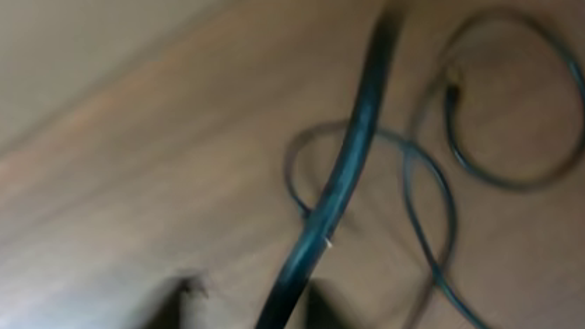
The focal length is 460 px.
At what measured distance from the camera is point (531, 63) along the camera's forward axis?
0.410m

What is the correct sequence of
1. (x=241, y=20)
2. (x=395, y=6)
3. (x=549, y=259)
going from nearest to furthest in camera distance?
(x=549, y=259), (x=395, y=6), (x=241, y=20)

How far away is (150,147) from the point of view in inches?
18.03

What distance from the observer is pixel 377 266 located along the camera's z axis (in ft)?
1.272

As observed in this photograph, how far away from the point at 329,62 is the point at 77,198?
0.294 m

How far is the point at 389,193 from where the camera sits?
0.402 m

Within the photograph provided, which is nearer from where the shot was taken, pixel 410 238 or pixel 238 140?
pixel 410 238

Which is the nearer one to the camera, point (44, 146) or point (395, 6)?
point (395, 6)

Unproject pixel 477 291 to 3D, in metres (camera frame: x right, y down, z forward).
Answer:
(0.141, 0.097, 0.370)

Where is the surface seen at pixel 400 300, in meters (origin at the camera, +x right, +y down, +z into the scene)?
(0.085, 0.107, 0.378)

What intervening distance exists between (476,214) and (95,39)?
0.387 metres

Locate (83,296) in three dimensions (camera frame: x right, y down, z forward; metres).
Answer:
(-0.202, 0.127, 0.428)

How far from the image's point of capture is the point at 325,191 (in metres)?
0.410

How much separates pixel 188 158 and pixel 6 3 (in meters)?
0.211

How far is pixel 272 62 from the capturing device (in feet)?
1.503

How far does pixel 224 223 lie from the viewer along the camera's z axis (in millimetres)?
422

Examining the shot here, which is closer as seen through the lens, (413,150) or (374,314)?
(374,314)

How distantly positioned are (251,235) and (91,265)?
0.164 meters

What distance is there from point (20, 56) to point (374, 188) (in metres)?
0.350

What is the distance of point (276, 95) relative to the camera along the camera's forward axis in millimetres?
447

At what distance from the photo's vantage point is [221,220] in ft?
1.388

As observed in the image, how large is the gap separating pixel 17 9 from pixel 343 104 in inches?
11.90

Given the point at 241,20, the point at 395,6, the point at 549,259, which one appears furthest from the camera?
the point at 241,20
